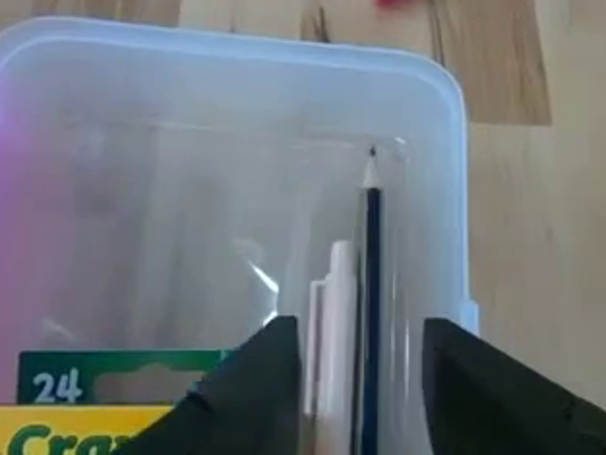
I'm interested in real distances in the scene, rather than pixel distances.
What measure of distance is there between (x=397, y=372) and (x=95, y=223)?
9.8 cm

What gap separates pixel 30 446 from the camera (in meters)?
0.13

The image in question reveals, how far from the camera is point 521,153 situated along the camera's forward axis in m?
0.20

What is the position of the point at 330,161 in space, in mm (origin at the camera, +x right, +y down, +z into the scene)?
(9, -21, 198)

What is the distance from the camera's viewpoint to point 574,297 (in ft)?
0.60

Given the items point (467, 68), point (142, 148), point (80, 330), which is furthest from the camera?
point (467, 68)

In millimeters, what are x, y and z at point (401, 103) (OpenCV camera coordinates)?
(29, -36, 181)

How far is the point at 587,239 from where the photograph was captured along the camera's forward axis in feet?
0.63

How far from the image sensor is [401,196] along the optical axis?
7.63 inches

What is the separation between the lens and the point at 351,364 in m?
0.17

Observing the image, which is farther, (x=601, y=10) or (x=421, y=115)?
(x=601, y=10)

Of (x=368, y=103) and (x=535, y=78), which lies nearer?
(x=368, y=103)

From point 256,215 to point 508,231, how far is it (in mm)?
78

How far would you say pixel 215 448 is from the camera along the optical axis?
0.06m

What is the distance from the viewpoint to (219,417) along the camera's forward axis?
0.07 m

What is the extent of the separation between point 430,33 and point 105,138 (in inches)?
4.64

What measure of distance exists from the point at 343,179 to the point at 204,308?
2.30 inches
